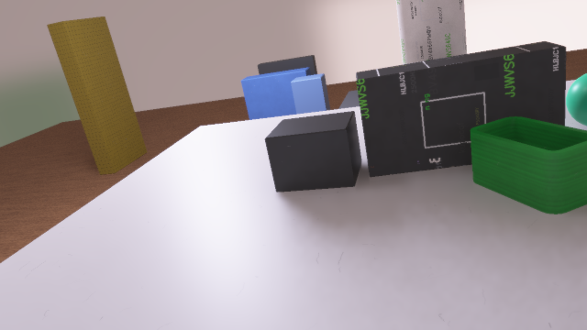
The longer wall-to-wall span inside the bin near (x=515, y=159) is 0.06 m.
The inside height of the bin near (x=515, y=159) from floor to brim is 0.03 m.
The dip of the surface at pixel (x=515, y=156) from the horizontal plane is 90°.
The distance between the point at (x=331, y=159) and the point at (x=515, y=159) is 0.12 m.
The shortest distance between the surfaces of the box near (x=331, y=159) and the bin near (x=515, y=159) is 0.08 m.
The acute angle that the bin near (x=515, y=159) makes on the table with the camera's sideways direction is 71°.
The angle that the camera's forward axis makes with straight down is 71°.
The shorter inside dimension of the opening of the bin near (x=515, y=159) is 0.03 m.
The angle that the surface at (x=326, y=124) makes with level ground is 0°.
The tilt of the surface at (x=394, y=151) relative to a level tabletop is 90°.
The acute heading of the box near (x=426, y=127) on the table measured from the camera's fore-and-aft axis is 79°.
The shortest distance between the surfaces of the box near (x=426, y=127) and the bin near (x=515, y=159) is 0.01 m.
